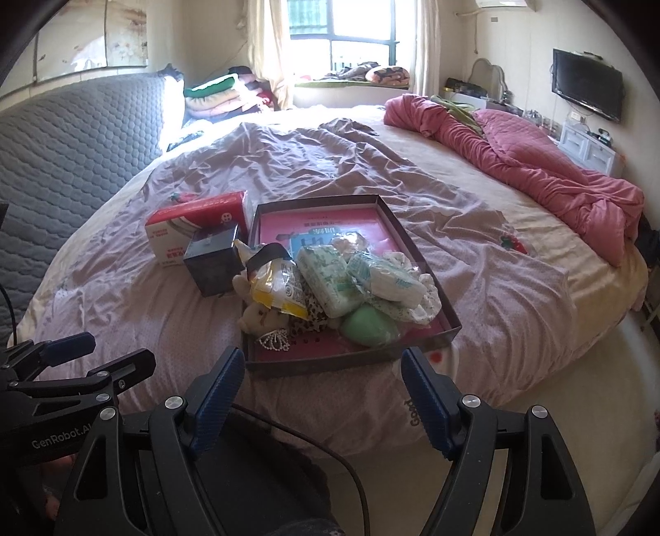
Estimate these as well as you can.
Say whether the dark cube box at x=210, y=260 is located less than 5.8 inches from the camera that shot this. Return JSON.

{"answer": false}

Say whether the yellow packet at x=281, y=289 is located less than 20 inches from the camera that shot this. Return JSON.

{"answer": true}

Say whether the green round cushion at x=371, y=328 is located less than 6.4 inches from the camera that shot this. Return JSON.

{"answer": false}

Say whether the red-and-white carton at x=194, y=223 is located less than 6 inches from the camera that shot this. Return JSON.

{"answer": false}

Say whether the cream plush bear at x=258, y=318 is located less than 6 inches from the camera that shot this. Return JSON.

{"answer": false}

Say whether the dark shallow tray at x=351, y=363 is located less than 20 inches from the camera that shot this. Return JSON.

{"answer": true}

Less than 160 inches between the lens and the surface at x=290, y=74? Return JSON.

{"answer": true}

